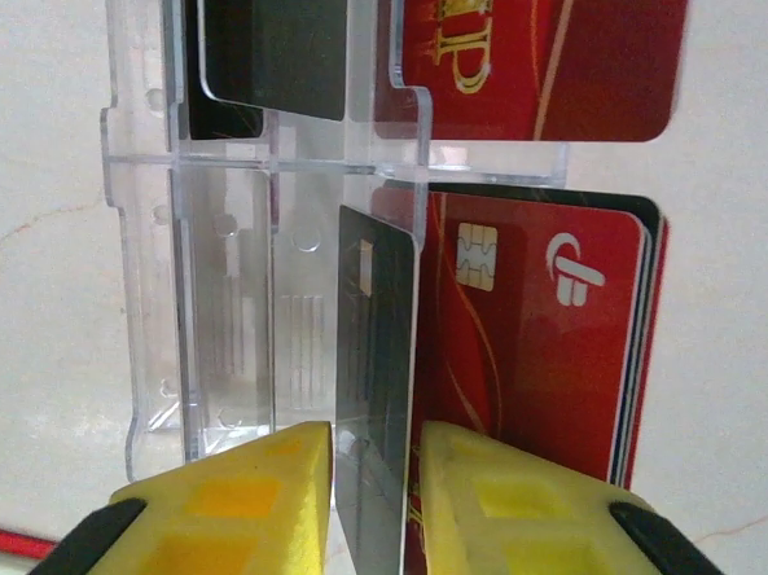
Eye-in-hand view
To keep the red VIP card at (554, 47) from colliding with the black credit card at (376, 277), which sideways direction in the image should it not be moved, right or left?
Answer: Left.
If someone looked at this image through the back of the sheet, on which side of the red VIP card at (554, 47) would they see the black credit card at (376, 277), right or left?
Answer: Right.
